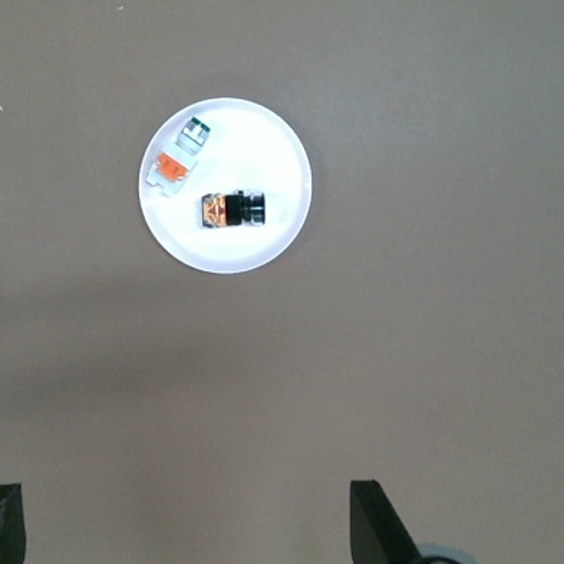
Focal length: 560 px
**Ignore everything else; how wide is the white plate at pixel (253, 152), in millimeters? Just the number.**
183

